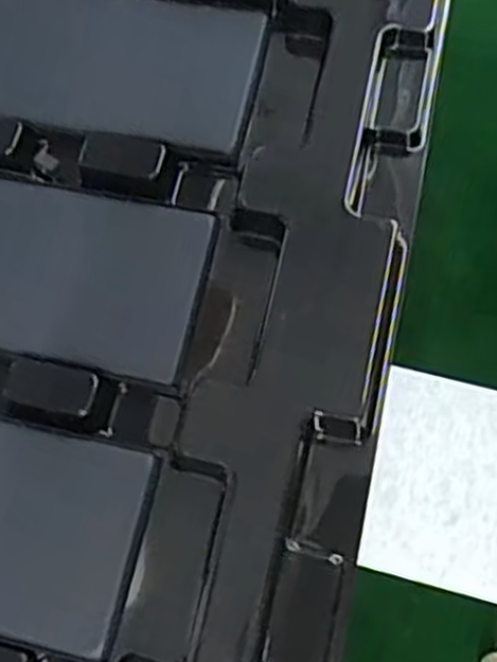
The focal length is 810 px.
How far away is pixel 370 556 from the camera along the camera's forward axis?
0.635 feet

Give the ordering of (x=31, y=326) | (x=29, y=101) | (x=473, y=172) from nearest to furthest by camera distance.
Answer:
(x=31, y=326)
(x=29, y=101)
(x=473, y=172)

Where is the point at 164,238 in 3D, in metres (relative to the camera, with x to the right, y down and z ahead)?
(-0.020, -0.022, 0.193)

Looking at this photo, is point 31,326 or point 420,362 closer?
point 31,326

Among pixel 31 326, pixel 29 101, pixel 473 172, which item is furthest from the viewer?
pixel 473 172

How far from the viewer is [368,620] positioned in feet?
0.619

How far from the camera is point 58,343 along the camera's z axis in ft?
0.603

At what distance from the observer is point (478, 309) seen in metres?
0.218

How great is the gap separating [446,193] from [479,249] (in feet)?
0.061

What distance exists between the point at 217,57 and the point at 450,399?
105 mm

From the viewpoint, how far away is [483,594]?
191mm

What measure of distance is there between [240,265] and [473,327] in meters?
0.066

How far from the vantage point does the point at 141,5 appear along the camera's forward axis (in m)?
0.217

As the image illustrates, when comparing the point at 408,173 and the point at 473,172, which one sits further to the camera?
the point at 473,172

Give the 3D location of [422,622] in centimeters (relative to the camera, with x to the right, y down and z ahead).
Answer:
(4.0, 6.8, 18.9)

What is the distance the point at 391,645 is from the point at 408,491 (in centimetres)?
3.6

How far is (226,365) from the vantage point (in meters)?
0.185

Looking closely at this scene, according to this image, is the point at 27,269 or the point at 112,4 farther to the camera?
the point at 112,4

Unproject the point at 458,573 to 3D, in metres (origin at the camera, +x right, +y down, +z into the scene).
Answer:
(0.049, 0.057, 0.193)

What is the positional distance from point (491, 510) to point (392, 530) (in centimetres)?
2.4

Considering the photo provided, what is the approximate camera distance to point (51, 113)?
0.674 ft

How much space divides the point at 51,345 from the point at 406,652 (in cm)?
10.7

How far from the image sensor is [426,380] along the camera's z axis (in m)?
0.209
